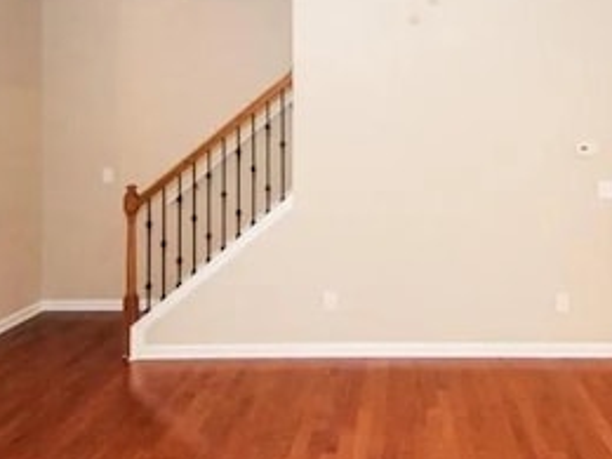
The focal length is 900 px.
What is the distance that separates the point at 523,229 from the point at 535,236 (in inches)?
3.8

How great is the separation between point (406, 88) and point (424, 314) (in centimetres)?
157

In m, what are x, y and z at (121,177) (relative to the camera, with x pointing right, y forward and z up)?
(-1.58, 8.09, 0.45)

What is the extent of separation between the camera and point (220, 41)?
793cm

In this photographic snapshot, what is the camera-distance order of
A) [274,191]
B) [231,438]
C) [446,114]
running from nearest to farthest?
1. [231,438]
2. [446,114]
3. [274,191]

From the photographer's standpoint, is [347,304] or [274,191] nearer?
[347,304]

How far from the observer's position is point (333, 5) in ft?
20.1

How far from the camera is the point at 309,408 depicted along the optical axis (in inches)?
202

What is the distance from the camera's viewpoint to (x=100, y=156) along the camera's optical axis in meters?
8.09

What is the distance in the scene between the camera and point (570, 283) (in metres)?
6.08

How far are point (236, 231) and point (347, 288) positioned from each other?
176 cm

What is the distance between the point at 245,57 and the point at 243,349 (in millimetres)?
2783

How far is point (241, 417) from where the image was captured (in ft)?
16.4

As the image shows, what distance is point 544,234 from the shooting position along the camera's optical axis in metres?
6.08

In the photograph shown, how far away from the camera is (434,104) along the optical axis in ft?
20.0

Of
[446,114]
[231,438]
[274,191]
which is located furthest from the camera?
[274,191]

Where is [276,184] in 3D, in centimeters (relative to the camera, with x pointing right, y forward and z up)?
(-23, 755, 37)

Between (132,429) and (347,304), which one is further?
(347,304)

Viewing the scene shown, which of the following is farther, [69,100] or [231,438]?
[69,100]

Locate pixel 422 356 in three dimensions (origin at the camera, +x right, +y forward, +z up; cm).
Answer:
(82, 621, -89)

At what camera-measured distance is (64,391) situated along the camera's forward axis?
5660mm

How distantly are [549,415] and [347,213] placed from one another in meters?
2.07

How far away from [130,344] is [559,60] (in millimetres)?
3543
